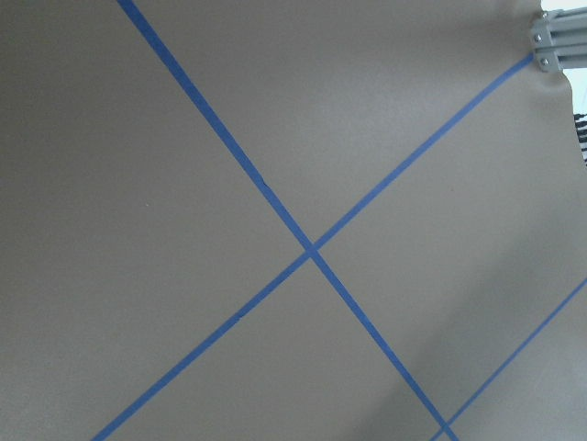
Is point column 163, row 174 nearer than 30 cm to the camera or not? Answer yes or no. No
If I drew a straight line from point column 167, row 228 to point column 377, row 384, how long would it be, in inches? ~14.0 in
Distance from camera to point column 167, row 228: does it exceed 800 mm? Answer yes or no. No
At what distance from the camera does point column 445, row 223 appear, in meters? ~0.540 m
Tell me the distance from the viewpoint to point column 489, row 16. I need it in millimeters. ~481 mm
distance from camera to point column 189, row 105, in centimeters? ~37.2 cm
